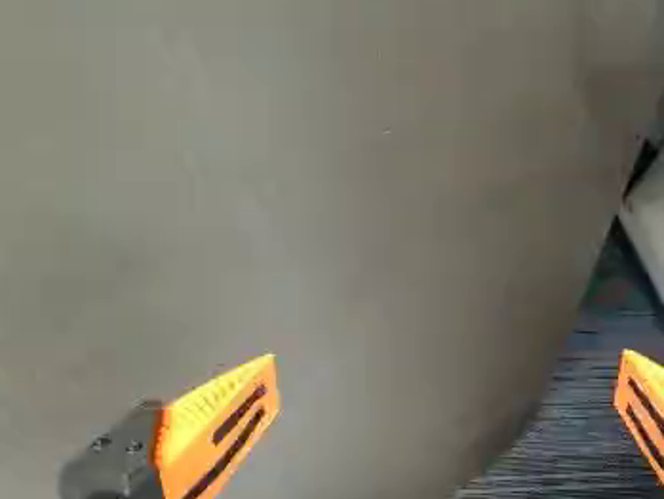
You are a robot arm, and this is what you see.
Tell which is farther away: point column 569, row 8 or point column 23, row 221. Return JSON. Answer: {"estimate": "point column 569, row 8"}
Looking at this photo, what's the depth of point column 170, row 10 (inches)? Return JSON. Answer: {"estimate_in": 9}
Range to the door at column 248, row 130 (inches)? Return JSON. Answer: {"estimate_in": 11}
Relative to point column 111, row 244, how far back does point column 649, row 77 sit (inches)? Return JSON. Answer: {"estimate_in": 4}
